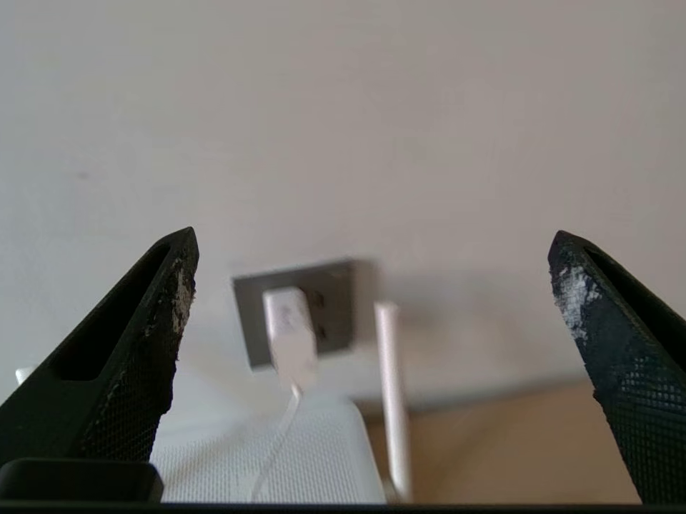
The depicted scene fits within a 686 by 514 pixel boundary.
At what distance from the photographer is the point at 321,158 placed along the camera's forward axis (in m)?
0.299

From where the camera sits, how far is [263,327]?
34.5 centimetres

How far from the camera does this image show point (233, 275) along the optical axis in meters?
0.326

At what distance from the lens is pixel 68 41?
243 millimetres

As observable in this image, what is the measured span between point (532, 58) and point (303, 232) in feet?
0.601

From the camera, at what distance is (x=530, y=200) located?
1.130 feet

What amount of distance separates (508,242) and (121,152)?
0.905 ft

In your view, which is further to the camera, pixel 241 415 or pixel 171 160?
pixel 241 415

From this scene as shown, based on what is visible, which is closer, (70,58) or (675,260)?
(70,58)

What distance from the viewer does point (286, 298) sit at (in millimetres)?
326

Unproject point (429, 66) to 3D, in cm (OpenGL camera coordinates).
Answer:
(5.2, 11.5, -28.5)

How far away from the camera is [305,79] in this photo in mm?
275

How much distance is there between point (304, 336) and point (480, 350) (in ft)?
0.589

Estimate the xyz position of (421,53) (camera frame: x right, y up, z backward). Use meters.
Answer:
(0.047, 0.121, -0.280)

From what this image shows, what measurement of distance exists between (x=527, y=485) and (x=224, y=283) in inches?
12.01

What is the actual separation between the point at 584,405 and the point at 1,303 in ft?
1.669

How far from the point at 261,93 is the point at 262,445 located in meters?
0.287

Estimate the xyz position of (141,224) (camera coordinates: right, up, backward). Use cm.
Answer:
(-13.0, 2.1, -29.7)

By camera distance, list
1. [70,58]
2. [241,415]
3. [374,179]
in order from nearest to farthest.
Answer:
1. [70,58]
2. [374,179]
3. [241,415]

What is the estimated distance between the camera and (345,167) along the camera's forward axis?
30.5 cm

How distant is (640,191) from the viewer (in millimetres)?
359

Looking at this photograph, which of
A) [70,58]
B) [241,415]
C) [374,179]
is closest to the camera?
[70,58]
